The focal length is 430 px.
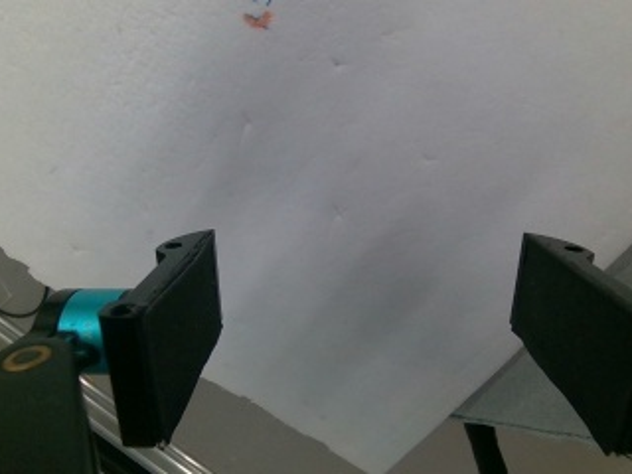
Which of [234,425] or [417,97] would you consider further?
[234,425]

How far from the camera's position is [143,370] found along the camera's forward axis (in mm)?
68

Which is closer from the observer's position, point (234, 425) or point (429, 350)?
point (429, 350)

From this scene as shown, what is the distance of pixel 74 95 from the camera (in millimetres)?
162

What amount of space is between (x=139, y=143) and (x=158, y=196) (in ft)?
0.07

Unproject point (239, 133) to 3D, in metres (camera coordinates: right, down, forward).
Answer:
(-0.028, -0.038, 0.156)

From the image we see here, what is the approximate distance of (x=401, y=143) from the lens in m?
0.15

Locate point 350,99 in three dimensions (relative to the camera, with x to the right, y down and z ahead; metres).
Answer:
(0.012, -0.048, 0.148)

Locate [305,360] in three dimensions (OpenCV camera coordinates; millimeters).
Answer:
(-4, 51, 175)

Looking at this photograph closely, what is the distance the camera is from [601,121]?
0.14 metres

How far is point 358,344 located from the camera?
0.17 metres

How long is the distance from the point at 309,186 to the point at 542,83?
85 millimetres

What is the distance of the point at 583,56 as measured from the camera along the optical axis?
13.4cm

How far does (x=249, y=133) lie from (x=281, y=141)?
12 mm

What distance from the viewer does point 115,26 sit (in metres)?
0.15

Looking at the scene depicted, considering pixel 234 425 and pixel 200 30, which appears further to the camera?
pixel 234 425

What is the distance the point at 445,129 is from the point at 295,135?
5.2cm

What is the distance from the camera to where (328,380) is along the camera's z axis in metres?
0.18

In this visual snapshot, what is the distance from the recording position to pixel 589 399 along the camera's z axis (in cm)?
7.6

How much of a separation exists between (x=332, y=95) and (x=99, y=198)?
0.10m

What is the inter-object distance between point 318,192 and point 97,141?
88 millimetres
